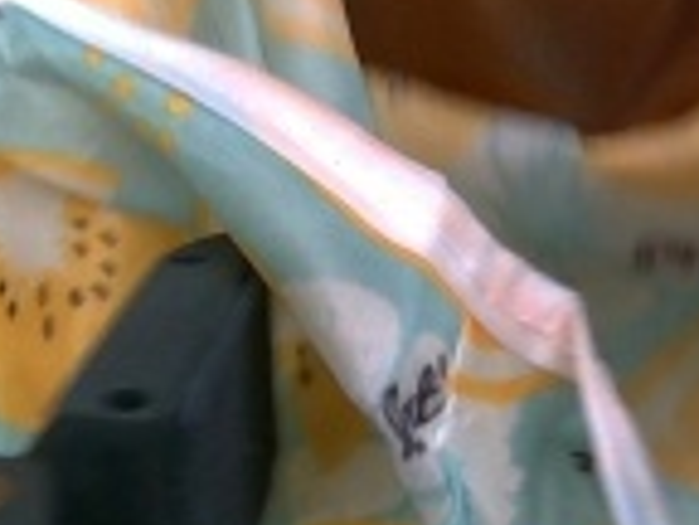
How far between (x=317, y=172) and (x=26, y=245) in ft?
0.108

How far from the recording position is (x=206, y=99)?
0.089 m

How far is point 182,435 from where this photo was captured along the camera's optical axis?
0.243 ft

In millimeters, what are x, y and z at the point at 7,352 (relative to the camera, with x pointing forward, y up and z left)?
(105, -9, 33)

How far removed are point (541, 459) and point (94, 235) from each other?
0.046 meters

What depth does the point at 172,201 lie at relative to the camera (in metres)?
0.099

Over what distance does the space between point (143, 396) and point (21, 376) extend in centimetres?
3.4

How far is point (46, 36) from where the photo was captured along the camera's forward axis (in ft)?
0.303

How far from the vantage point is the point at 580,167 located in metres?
0.089

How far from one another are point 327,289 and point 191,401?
0.054 ft

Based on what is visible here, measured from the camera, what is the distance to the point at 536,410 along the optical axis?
92mm

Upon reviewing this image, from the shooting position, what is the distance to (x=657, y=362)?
0.101m

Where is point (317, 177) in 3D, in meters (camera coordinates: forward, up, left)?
(0.087, 0.007, 0.002)

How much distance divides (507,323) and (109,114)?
0.127 ft

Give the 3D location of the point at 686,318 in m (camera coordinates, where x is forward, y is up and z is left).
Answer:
(0.099, -0.005, -0.033)

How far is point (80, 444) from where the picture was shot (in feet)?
0.243

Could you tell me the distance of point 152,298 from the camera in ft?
0.290

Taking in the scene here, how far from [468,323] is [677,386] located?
0.027 m
